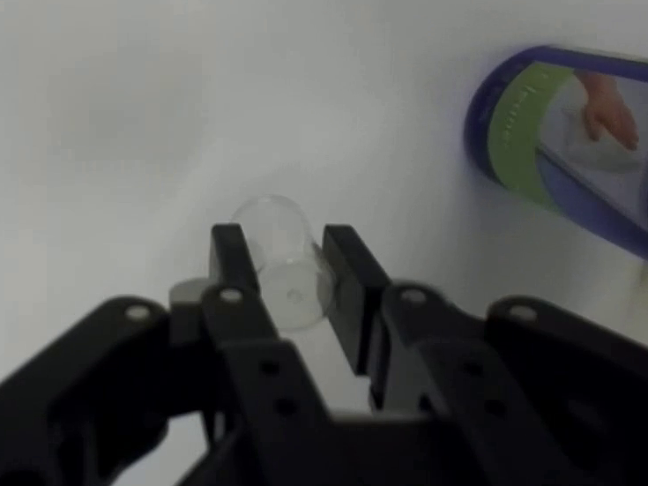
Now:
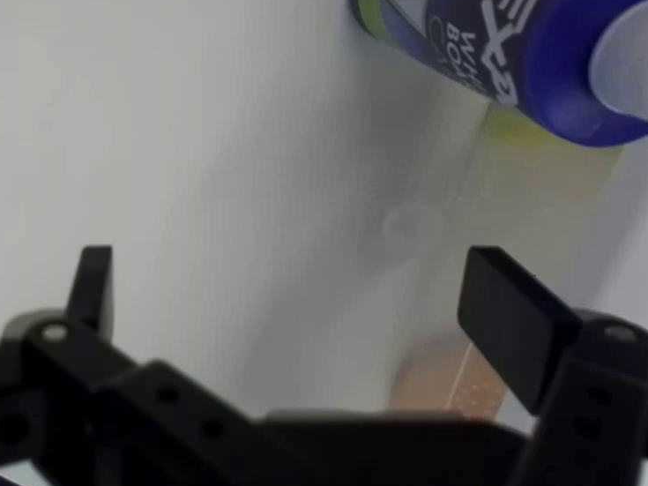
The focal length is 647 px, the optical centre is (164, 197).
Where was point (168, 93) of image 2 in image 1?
hidden
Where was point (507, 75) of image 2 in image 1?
moved
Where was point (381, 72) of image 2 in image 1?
[512, 227]
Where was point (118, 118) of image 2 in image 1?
hidden
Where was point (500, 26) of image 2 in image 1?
out of view
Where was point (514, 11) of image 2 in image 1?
out of view
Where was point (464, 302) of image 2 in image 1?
on the gripper
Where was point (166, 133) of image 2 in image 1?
hidden
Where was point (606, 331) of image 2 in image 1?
on the gripper
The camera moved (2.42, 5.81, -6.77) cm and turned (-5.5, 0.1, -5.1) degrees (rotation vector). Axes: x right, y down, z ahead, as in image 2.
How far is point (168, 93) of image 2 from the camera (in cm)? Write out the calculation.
In image 1: hidden, so can't triangulate
Depth by eye ≈ 29.8 cm
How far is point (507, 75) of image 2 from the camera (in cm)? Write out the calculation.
In image 1: it moved, so can't triangulate
Depth by eye ≈ 17.7 cm
